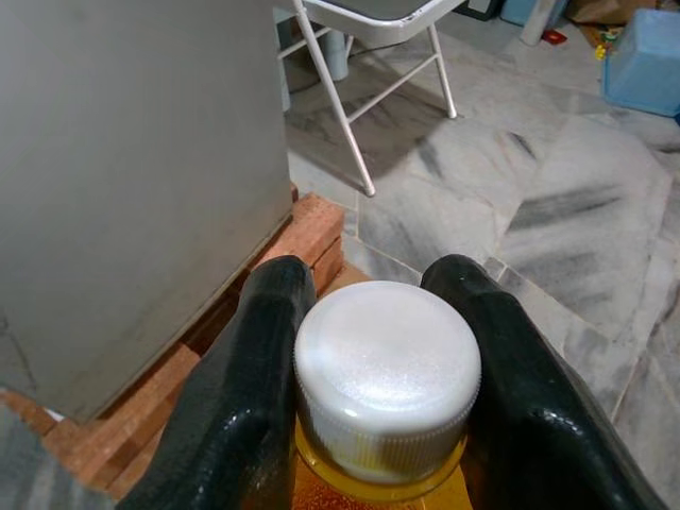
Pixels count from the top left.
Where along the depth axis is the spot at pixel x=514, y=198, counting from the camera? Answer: approx. 1.123 m
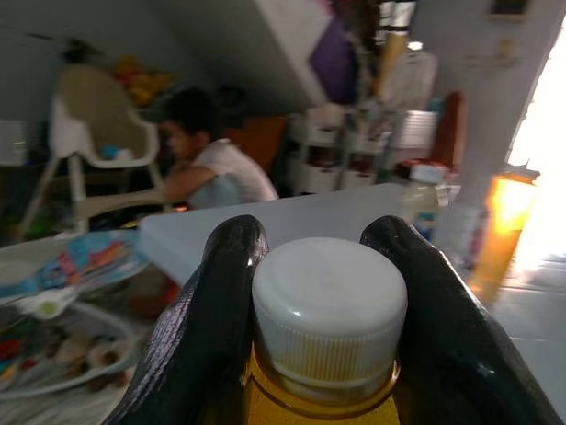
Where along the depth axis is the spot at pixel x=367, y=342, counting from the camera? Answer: approx. 0.059 m
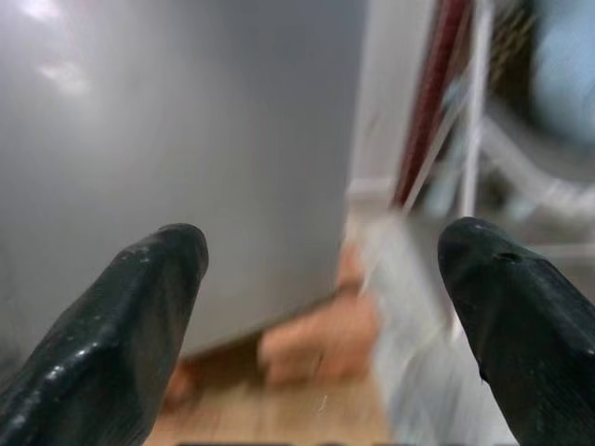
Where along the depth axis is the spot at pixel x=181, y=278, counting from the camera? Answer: approx. 0.081 m
